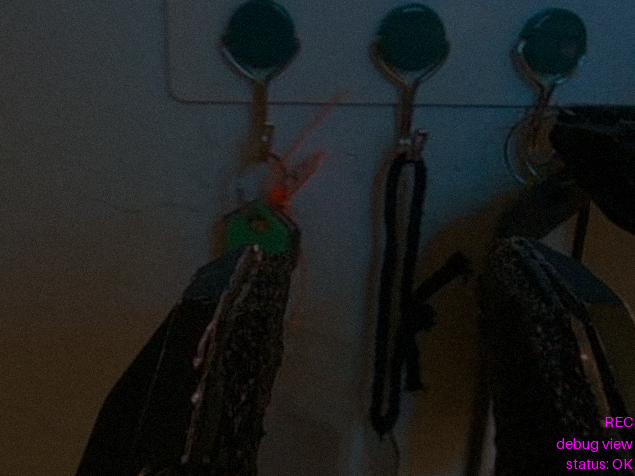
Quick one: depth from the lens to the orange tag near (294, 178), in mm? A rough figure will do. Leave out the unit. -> 150
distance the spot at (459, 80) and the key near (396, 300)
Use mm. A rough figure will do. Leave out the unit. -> 54
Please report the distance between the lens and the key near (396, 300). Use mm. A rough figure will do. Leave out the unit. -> 160
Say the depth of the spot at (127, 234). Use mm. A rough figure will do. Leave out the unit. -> 151
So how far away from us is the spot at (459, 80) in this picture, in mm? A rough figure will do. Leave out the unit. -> 144
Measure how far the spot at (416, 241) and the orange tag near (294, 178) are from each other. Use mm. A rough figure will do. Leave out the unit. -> 32
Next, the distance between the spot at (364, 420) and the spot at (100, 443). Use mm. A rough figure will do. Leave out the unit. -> 108
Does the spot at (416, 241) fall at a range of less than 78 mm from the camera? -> No.
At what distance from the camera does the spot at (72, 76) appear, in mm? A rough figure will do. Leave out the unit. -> 134
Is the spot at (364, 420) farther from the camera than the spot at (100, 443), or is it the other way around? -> spot at (364, 420)
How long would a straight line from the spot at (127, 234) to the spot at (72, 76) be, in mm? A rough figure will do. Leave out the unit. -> 38
